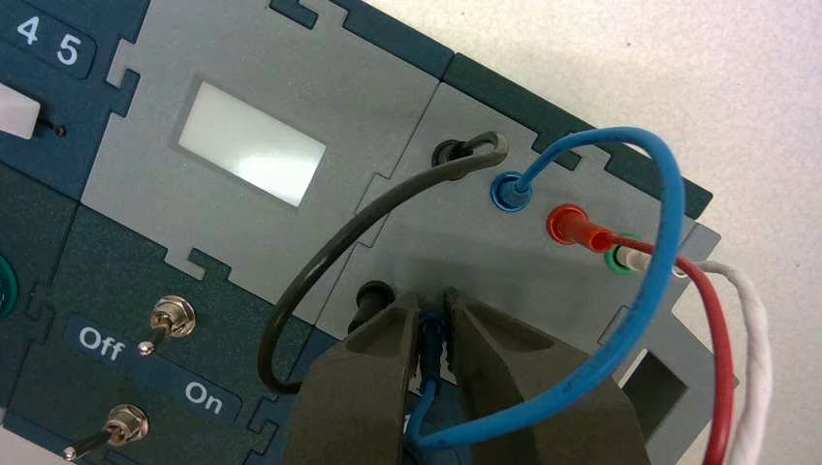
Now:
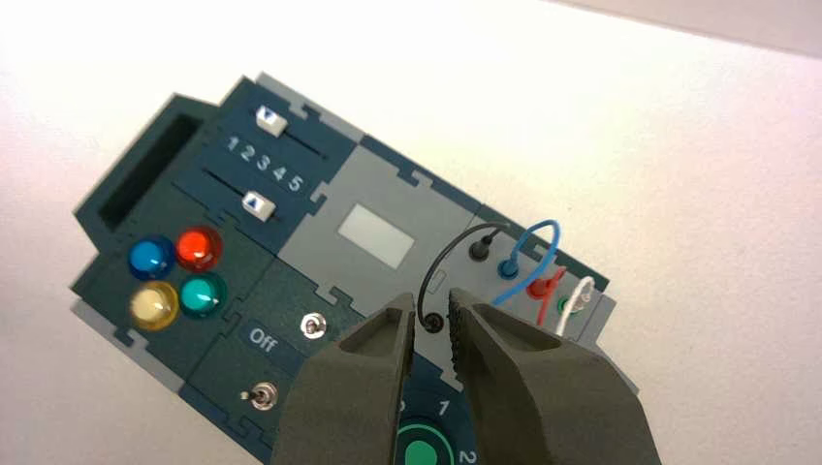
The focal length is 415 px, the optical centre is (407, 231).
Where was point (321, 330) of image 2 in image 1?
[189, 323]
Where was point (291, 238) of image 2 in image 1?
[95, 166]
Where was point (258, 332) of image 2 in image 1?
[90, 333]
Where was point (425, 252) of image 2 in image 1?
[347, 170]
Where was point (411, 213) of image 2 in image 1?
[311, 91]
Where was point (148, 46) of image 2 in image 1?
out of view
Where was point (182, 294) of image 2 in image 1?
out of view
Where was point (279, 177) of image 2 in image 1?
[31, 38]
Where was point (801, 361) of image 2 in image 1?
out of view
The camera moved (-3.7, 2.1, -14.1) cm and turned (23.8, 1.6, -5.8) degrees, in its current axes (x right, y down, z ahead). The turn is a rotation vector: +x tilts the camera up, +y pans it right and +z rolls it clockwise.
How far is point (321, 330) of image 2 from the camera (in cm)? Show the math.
In image 1: (189, 323)
Lens distortion: small
Corrected for the turn = (189, 323) rotated by (-23.8, -1.6, 5.8) degrees = (109, 508)
Parallax in x = 109 - 321 = -212 px
Pixels from centre = 109 - 407 = -298 px
Depth = (focal length * move right - pixels from centre * move ahead) / parallax = (415 * (-3.7) - (-298) * (-14.1)) / (-212) = (-1535.5 - 4201.8) / (-212) = -5737.3 / (-212) = 27.1 cm
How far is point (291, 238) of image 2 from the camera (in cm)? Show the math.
In image 1: (95, 166)
Lens distortion: small
Corrected for the turn = (95, 166) rotated by (-23.8, -1.6, 5.8) degrees = (74, 308)
Parallax in x = 74 - 291 = -217 px
Pixels from centre = 74 - 407 = -333 px
Depth = (focal length * move right - pixels from centre * move ahead) / parallax = (415 * (-3.7) - (-333) * (-14.1)) / (-217) = (-1535.5 - 4695.3) / (-217) = -6230.8 / (-217) = 28.7 cm
